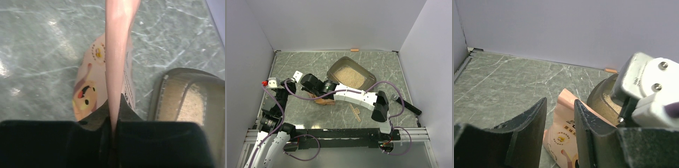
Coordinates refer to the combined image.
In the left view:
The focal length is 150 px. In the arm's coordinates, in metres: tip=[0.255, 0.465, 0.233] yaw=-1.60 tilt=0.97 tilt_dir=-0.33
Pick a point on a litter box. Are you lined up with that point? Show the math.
Litter box: at (221, 112)
Where the gripper would land if it went straight down: (85, 88)
Error right in the picture ≈ 0.405 m
Error up in the picture ≈ -0.079 m
Picture right, in the arm's axes = (cos(yaw), sin(yaw)) = (cos(-1.60), sin(-1.60)) = (-0.029, -1.000)
Picture up, in the arm's axes = (-sin(yaw), cos(yaw)) = (1.000, -0.029)
Move = error right × picture right + error up × picture up = 0.405 × (-0.029, -1.000) + (-0.079) × (1.000, -0.029) = (-0.091, -0.403) m
Goal = tip + move = (0.255, 0.465) + (-0.091, -0.403) = (0.164, 0.062) m
Distance to move = √((-0.091)² + (-0.403)²) = 0.413 m
Lined up (within 0.02 m)? 0.413 ≥ 0.02, so no
